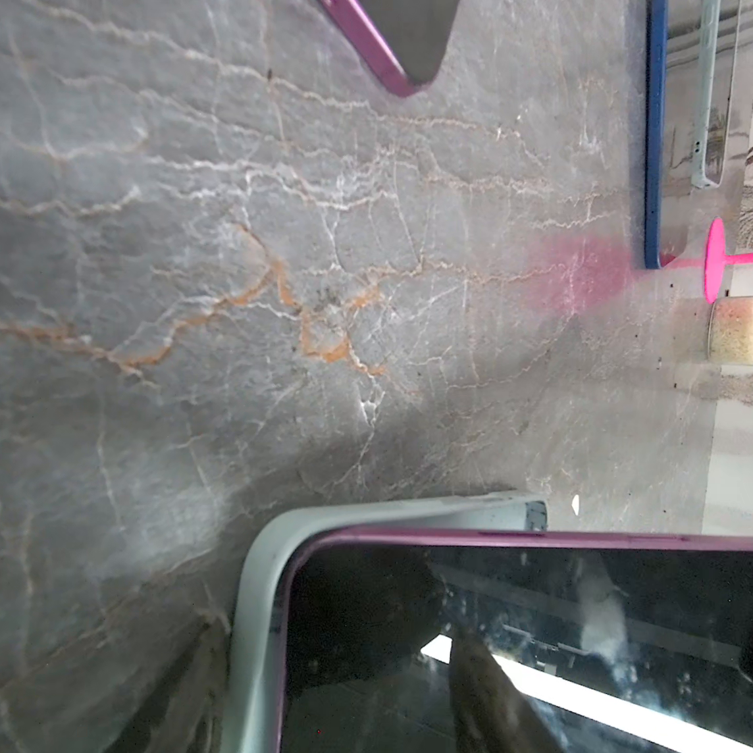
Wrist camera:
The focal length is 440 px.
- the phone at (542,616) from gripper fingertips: 0.06m
